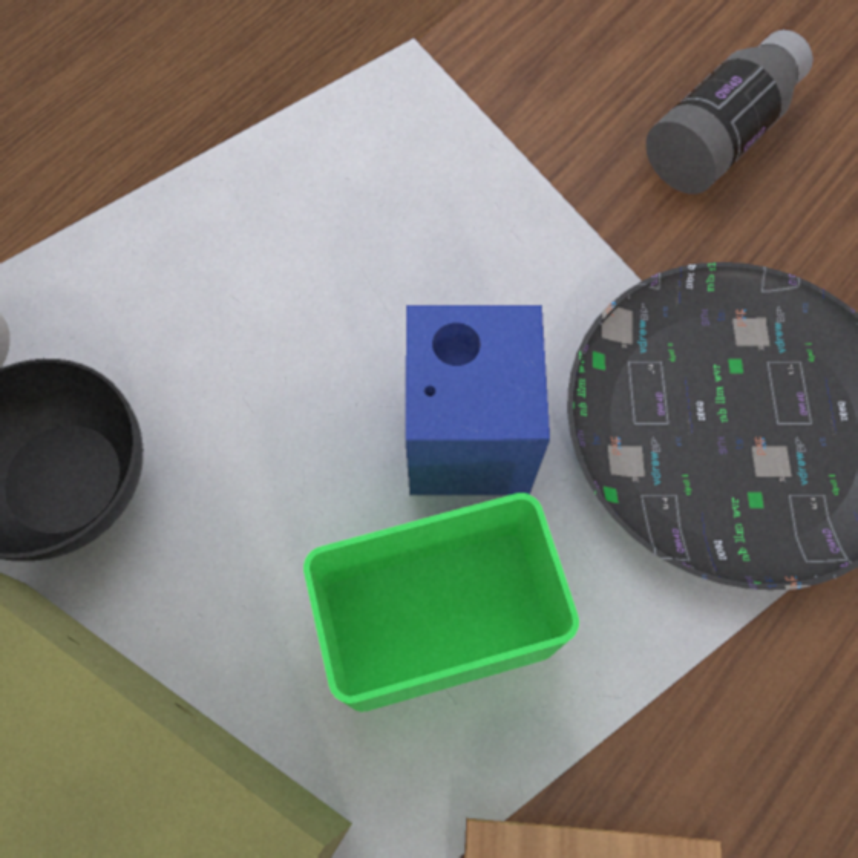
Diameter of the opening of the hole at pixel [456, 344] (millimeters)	20
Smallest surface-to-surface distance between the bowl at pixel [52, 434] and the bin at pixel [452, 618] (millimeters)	90
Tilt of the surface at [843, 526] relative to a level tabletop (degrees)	27
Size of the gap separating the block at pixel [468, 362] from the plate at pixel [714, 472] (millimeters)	17
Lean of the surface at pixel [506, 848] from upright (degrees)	90
